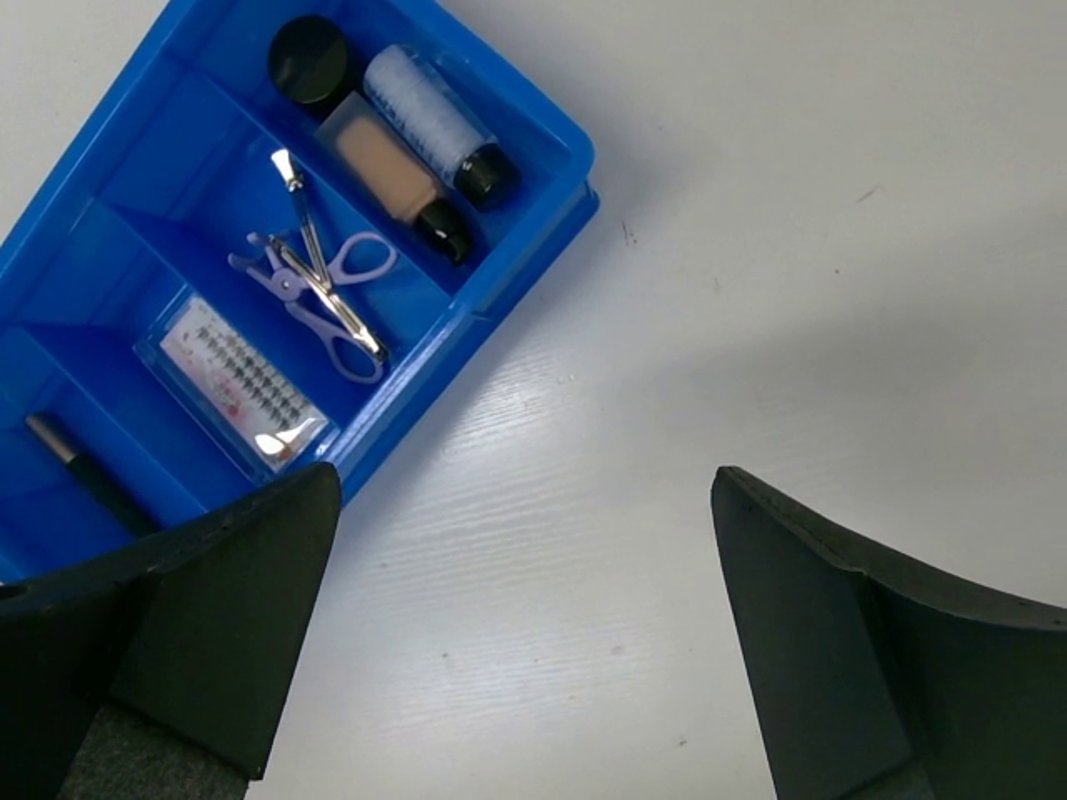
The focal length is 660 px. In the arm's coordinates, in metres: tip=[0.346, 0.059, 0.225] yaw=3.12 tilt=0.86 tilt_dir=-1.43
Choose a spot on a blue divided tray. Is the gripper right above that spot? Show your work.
Blue divided tray: at (164, 182)
Spot straight below the gripper: (610, 419)
Error right in the picture ≈ -0.234 m
Error up in the picture ≈ 0.126 m
Picture right, in the arm's axes = (cos(yaw), sin(yaw)) = (cos(3.12), sin(3.12)) = (-1.000, 0.022)
Picture up, in the arm's axes = (-sin(yaw), cos(yaw)) = (-0.022, -1.000)
Move = error right × picture right + error up × picture up = -0.234 × (-1.000, 0.022) + 0.126 × (-0.022, -1.000) = (0.231, -0.131) m
Goal = tip + move = (0.346, 0.059) + (0.231, -0.131) = (0.577, -0.072) m
Distance to move = √(0.231² + (-0.131)²) = 0.266 m
Lined up (within 0.02 m)? 0.266 ≥ 0.02, so no
